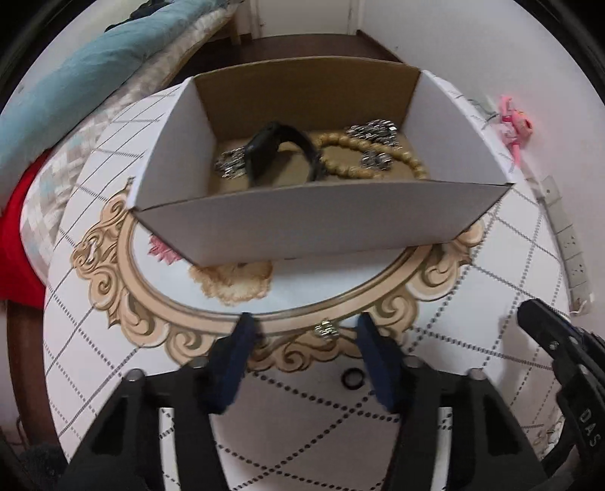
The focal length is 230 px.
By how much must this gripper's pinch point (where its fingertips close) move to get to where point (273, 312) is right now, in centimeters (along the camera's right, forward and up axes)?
(-1.7, -0.4, 0.3)

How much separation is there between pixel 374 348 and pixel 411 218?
0.205 ft

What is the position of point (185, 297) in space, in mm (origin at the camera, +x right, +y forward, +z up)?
(-74, 129, -25)

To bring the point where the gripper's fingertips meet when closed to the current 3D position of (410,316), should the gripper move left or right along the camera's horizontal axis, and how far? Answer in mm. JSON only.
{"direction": "right", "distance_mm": 63}

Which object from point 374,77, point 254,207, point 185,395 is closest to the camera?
point 185,395

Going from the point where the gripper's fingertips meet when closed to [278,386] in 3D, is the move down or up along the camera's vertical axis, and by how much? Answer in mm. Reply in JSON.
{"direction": "down", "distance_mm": 36}

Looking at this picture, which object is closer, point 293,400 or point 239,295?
point 293,400

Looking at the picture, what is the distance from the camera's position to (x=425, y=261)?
5.37 inches

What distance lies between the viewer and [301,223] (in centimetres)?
9.8

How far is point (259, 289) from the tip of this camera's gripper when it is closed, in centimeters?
3.0

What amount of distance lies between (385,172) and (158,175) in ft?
0.49

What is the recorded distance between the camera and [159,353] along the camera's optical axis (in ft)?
0.38

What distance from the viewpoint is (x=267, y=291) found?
13.0 cm

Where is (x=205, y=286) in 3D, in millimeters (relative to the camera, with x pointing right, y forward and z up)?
(-60, 132, -18)

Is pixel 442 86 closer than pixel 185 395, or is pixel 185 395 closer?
pixel 185 395

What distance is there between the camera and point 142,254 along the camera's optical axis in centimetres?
13.9

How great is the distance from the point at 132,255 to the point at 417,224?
0.19 m

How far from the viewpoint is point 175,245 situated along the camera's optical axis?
0.337 feet

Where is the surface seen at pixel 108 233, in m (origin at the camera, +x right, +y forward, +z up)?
(-0.170, 0.147, 0.019)

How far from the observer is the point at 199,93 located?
0.408 ft

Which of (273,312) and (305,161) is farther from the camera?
(305,161)

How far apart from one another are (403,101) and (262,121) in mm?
117

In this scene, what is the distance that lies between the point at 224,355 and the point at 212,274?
0.216 feet

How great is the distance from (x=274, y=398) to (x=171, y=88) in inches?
15.54

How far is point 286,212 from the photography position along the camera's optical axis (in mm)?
89

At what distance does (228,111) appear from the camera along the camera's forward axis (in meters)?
0.14

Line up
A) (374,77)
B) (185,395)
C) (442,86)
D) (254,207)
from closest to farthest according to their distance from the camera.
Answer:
(185,395) < (254,207) < (442,86) < (374,77)
